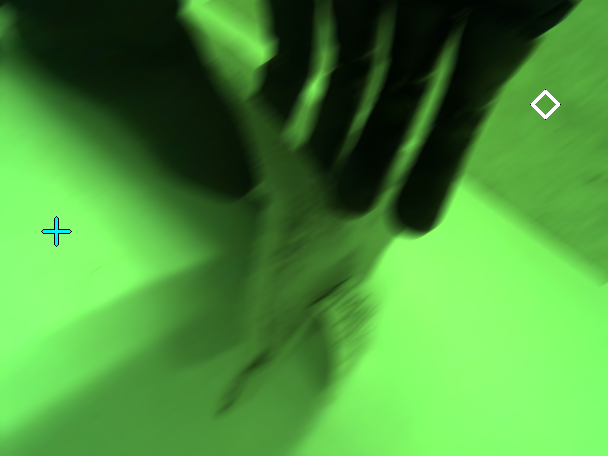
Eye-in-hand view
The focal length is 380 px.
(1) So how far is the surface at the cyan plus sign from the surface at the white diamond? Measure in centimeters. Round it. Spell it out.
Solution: Sixty-two centimetres.
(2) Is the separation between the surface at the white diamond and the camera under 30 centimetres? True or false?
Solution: False.
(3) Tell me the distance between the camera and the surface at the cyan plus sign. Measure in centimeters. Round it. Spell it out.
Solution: Thirty-one centimetres.
